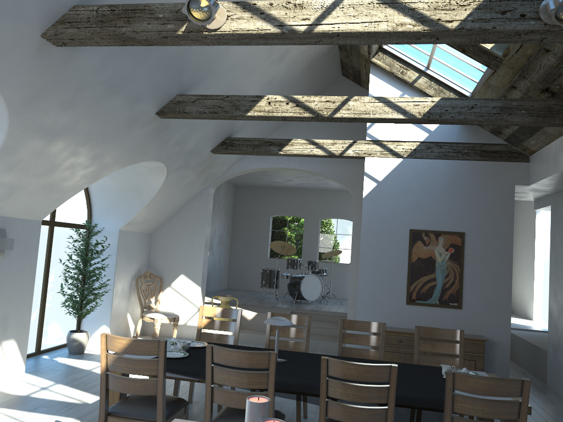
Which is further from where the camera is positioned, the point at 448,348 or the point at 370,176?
the point at 370,176

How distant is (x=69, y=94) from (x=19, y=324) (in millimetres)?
2869

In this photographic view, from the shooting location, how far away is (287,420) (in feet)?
15.7

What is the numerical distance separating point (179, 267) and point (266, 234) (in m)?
5.26

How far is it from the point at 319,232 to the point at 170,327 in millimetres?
5994

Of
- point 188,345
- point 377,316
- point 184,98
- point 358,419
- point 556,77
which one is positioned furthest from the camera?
point 377,316

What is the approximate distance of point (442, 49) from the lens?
610 cm

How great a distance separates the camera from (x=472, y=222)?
6697 mm

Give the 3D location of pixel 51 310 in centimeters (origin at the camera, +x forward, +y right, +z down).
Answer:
(698, -329, 143)

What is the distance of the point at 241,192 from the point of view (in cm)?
1400

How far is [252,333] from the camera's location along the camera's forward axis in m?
8.67

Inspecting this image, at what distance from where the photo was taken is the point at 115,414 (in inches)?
132

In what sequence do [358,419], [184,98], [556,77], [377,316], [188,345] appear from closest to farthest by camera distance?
1. [358,419]
2. [188,345]
3. [556,77]
4. [184,98]
5. [377,316]

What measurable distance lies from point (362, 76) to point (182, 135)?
3243mm

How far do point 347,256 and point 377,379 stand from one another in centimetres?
1054

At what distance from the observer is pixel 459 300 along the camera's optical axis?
6.62m

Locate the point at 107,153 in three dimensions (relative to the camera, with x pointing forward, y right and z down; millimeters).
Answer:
(5568, -1987, -662)

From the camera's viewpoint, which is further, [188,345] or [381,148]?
[381,148]

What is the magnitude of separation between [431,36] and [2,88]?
3.21 meters

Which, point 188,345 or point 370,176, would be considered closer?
point 188,345

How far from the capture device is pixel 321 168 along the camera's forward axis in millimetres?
8424

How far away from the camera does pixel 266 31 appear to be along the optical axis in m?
3.29

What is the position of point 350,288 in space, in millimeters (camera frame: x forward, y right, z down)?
(8145, 1153, 1300)
